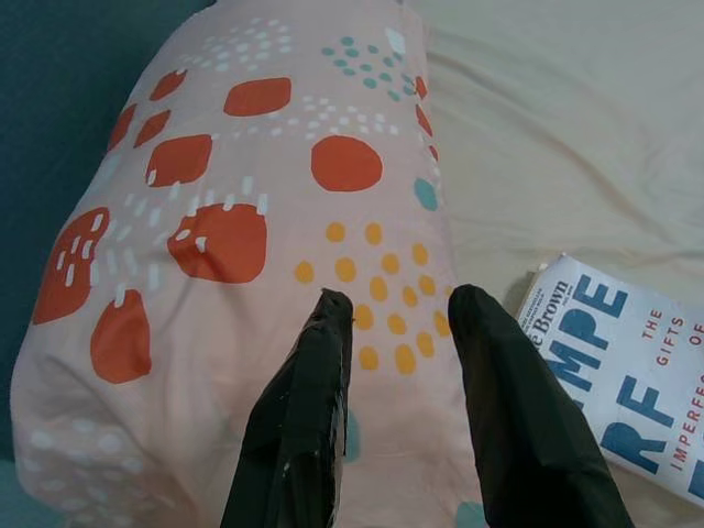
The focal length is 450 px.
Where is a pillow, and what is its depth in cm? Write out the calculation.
Pixel: (267, 175)
Edges: (47, 264), (450, 264)
Span in the image = 450 - 47 = 403 px
Real span ~ 29.4 cm
Distance from the camera = focal length * real span / span in the image = 450 * 29.4 / 403 = 32.8 cm
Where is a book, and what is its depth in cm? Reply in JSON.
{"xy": [622, 345], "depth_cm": 36.9}
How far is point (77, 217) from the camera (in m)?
0.346
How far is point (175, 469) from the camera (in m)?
0.261
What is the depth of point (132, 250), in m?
0.299
